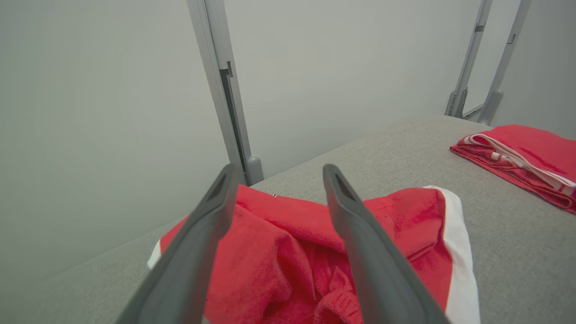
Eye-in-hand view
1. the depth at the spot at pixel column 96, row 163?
It's about 43.9 cm away.
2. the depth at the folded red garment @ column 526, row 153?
It's about 30.2 cm away.
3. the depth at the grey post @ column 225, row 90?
It's about 52.5 cm away.
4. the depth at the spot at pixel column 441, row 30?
It's about 78.2 cm away.
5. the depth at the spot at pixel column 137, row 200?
It's about 51.6 cm away.
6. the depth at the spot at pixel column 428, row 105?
It's about 96.6 cm away.
